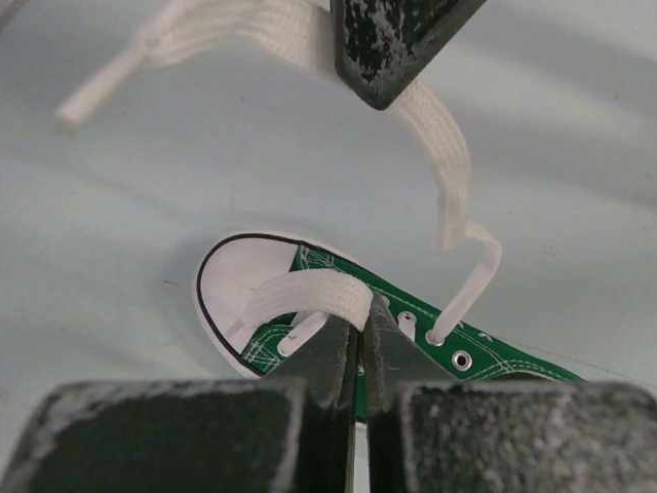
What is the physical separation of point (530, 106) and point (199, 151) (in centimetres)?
25.8

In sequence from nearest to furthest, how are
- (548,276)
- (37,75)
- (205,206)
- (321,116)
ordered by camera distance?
1. (548,276)
2. (205,206)
3. (321,116)
4. (37,75)

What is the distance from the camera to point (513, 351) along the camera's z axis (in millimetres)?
218

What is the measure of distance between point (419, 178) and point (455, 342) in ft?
0.472

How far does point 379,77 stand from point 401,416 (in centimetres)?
6.3

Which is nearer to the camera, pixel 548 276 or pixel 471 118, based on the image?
pixel 548 276

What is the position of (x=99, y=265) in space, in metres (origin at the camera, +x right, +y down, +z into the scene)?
(-0.154, 0.013, 0.313)

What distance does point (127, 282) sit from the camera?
1.008 feet

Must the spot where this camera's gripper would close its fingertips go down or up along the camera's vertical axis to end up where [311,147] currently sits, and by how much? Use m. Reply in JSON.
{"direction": "up", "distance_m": 0.092}

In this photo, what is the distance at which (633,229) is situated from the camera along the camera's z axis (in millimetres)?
295

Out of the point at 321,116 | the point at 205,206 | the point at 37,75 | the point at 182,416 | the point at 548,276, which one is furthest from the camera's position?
the point at 37,75

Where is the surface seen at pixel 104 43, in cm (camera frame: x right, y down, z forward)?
(-18.5, -16.8, 38.3)

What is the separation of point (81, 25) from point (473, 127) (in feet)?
1.113

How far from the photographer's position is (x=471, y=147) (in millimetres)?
326

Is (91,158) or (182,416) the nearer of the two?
(182,416)

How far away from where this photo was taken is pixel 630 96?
1.092 feet

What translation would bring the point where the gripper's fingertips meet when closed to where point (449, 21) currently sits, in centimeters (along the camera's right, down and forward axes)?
(1.0, -5.9, -7.2)

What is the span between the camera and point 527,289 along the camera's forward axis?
0.938ft

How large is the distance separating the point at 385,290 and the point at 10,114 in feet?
1.069

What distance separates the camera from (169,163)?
0.338 m

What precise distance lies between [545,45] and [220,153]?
0.282 metres

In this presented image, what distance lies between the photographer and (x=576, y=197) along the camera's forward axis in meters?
0.306

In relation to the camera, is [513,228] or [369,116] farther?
[369,116]

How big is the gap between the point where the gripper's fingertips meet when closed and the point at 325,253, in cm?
12.1

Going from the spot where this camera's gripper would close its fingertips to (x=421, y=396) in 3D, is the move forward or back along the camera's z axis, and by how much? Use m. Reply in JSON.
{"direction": "back", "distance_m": 0.110}

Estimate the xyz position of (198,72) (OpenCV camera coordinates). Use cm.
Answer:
(-10.4, -14.0, 36.6)

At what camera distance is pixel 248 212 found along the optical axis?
1.048 ft
